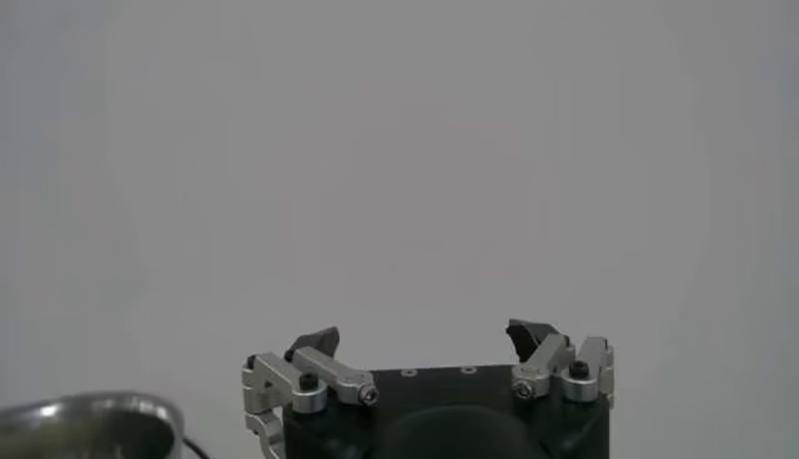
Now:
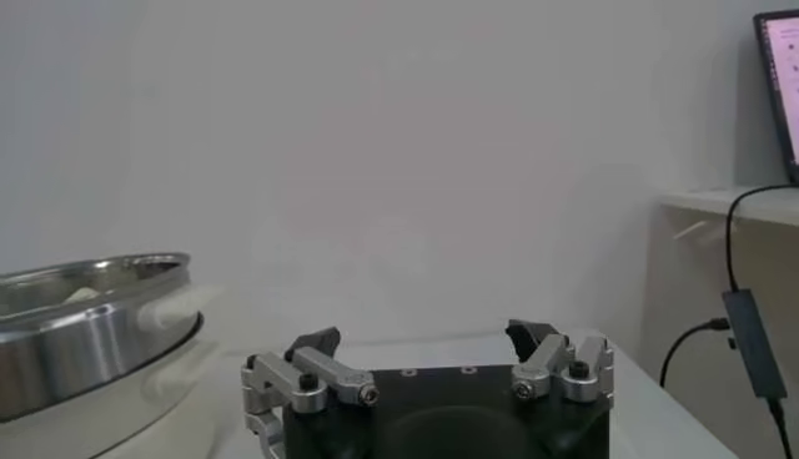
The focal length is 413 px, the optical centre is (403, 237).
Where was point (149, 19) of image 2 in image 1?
[194, 42]
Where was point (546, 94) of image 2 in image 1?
out of view
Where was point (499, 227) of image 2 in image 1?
[753, 360]
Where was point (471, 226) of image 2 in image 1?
[691, 354]
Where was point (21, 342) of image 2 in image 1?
out of view
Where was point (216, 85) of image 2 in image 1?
[276, 126]
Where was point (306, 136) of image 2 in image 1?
[402, 198]
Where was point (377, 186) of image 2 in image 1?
[517, 278]
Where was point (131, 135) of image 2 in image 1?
[171, 199]
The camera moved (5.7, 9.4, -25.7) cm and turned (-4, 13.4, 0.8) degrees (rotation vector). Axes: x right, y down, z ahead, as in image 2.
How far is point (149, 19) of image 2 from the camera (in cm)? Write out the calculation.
Match in image 1: (194, 42)
Lens distortion: small
Without the rotation = (194, 42) rotated by (4, -13.4, -0.8) degrees = (37, -29)
Disparity in x = 37 - 149 = -112 px
Pixels from centre = 37 - 403 = -366 px
Depth = (focal length * move right - pixels from centre * move ahead) / disparity = (413 * 5.7 - (-366) * (-25.7)) / (-112) = (2354.1 - 9406.2) / (-112) = -7052.1 / (-112) = 63.0 cm
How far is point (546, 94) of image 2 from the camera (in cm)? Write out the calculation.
Match in image 1: out of view, so can't triangulate
Depth by eye: about 64.1 cm
